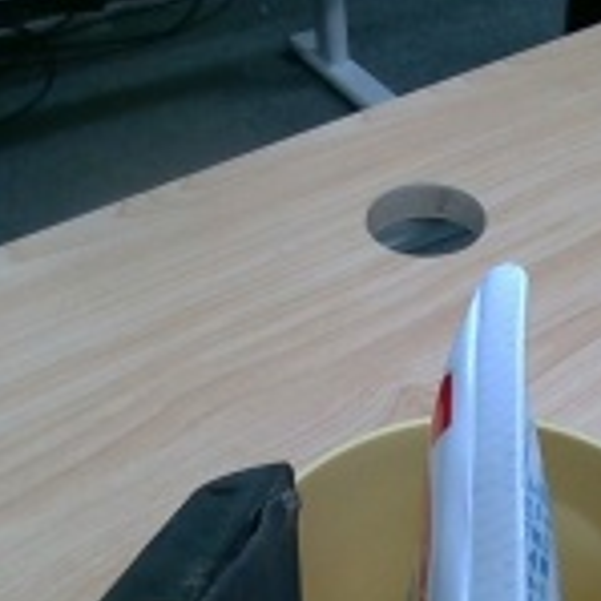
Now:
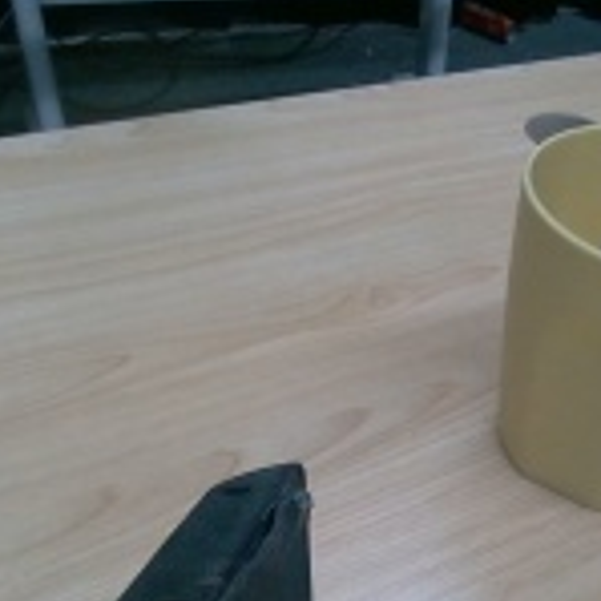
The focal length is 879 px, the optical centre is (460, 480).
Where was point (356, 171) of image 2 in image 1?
[130, 345]
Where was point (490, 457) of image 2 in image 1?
out of view
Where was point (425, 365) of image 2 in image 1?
out of view
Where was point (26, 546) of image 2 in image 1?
out of view
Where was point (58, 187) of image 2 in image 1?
out of view
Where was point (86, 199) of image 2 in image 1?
out of view
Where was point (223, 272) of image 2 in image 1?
out of view
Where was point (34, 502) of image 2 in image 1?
out of view
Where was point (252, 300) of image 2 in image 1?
out of view
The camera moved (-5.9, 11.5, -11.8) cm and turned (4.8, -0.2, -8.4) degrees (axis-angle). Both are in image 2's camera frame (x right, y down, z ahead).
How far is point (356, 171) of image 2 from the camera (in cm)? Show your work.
Match in image 1: (130, 345)
Lens distortion: small
With the camera's turn undone = (130, 345) rotated by (-4.8, 0.2, 8.4) degrees = (155, 374)
Disparity in y = 374 - 171 = 203 px
Pixels from centre = 374 - 480 = -106 px
Depth = (focal length × move down - pixels from centre × move ahead) / disparity = (879 × 11.5 - (-106) × (-11.8)) / 203 = (10108.5 - 1250.8) / 203 = 8857.7 / 203 = 43.6 cm
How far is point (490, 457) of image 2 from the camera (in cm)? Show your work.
Match in image 1: out of view, so can't triangulate
Depth ≈ 31.5 cm
